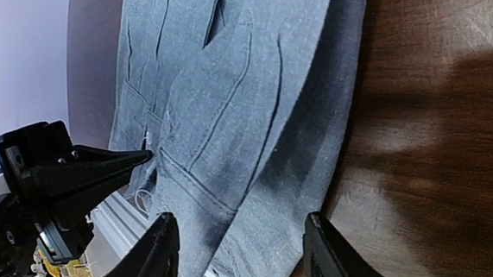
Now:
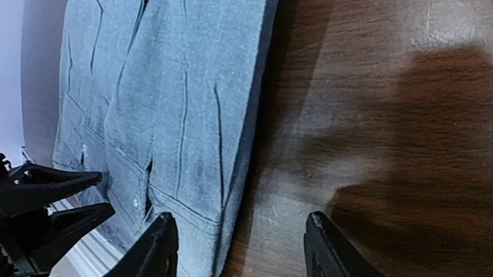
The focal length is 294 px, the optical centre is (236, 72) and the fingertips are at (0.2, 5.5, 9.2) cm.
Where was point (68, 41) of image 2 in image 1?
[127, 30]
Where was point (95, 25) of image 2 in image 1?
[160, 9]
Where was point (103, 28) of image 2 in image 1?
[171, 12]
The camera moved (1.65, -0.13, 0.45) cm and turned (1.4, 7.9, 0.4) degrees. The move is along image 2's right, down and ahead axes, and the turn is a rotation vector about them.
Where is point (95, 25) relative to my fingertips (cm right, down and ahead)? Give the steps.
Match in image 1: (160, 9)
Lens distortion: too large to triangulate
Depth by eye ≈ 21.0 cm
Right of the camera ≈ -11.1 cm
Down from the camera ≈ -3.7 cm
Offset = (right, down, depth) - fingertips = (-11.1, -3.7, 21.0) - (0.2, 5.5, 9.2) = (-11.3, -9.2, 11.8) cm
Would the fingertips close on that exact spot? no
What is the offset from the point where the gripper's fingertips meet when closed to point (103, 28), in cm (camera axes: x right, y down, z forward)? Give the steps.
Match in image 1: (171, 12)
Lens distortion: too large to triangulate
Depth by eye ≈ 19.9 cm
Right of the camera ≈ -9.8 cm
Down from the camera ≈ -3.2 cm
Offset = (right, down, depth) - fingertips = (-9.8, -3.2, 19.9) - (0.2, 5.5, 9.2) = (-10.0, -8.7, 10.7) cm
Would the fingertips close on that exact spot? no
